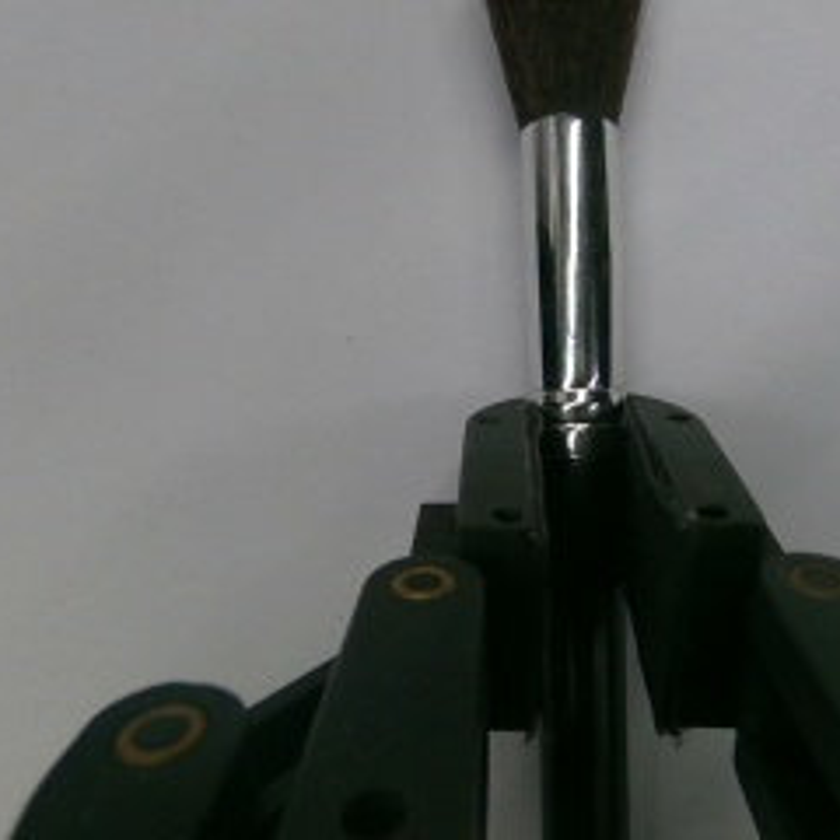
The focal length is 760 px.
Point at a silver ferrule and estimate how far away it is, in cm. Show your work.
Location: (568, 145)
Endpoints: (570, 117), (570, 404)
Apparent span = 404 - 117 = 287 px
True span ≈ 3.4 cm
Depth = focal length × true span / apparent span = 760 × 3.4 / 287 = 9.0 cm
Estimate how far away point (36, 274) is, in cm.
11.7
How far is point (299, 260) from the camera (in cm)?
11.5
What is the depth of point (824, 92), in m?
0.111
